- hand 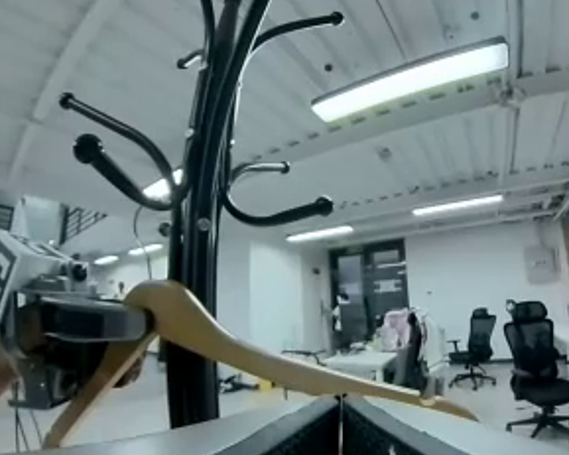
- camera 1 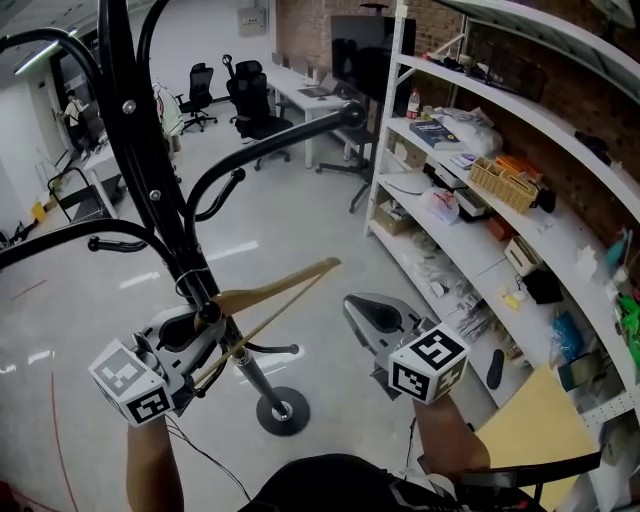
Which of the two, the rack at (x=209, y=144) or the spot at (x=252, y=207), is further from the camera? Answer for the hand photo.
spot at (x=252, y=207)
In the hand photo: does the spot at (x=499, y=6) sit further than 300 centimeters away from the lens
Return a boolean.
False
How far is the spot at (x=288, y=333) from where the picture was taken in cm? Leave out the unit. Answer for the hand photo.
460
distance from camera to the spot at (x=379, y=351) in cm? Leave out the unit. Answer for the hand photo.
287
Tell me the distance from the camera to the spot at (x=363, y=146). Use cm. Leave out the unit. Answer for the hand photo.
281
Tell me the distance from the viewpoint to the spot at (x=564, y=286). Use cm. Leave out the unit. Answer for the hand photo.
337
